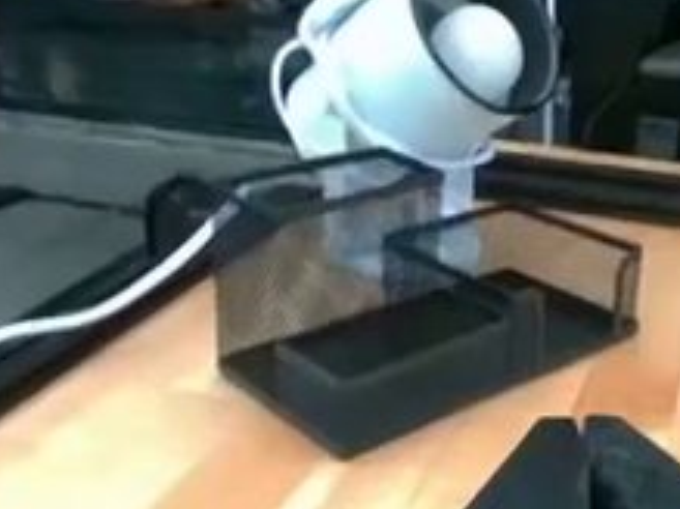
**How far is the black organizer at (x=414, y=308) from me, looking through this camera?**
That's 20.6 inches.

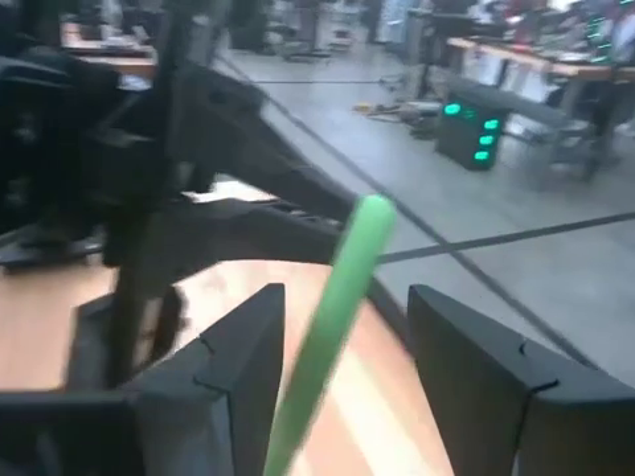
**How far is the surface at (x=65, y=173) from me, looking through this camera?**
That's 5.6 inches.

